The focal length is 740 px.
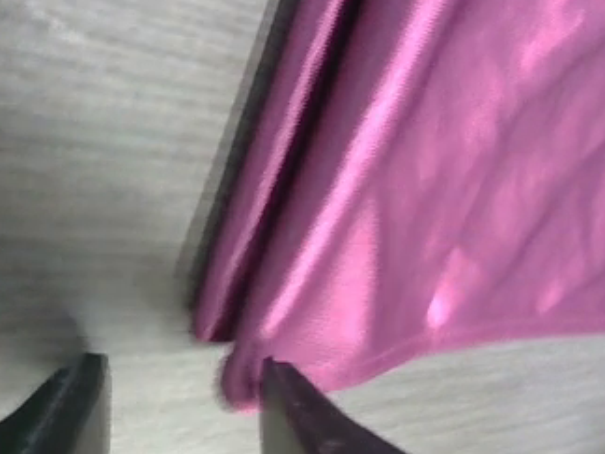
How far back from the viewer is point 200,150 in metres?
0.141

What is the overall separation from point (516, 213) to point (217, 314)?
0.345 feet

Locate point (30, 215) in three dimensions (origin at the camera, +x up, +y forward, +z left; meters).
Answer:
(0.002, 0.123, 0.047)

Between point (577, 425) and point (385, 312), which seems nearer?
point (385, 312)

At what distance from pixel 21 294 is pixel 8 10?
0.051 m

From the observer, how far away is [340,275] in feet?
0.586

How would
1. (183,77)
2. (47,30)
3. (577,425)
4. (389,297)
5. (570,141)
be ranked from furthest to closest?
1. (577,425)
2. (570,141)
3. (389,297)
4. (183,77)
5. (47,30)

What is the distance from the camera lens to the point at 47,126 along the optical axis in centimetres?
11.8

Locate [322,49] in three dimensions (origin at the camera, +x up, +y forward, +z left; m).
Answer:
(0.033, 0.143, -0.003)

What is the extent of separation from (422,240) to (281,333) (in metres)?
0.050

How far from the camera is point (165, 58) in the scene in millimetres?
127

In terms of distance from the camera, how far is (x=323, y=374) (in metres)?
0.193

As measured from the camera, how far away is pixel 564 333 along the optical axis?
11.42 inches

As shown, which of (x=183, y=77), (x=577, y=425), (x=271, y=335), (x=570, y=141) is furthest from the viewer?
(x=577, y=425)

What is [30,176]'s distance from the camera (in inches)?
4.71

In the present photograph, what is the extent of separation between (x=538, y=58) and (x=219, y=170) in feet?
0.308

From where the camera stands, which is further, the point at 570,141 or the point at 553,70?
the point at 570,141

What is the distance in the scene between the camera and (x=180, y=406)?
17.2cm

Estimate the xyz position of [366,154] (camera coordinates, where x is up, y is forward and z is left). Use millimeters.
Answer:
(15, 156, -13)

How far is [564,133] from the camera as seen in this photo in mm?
221

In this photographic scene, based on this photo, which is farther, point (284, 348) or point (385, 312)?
point (385, 312)

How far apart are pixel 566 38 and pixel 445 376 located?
0.112m

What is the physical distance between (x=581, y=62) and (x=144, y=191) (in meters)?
0.130
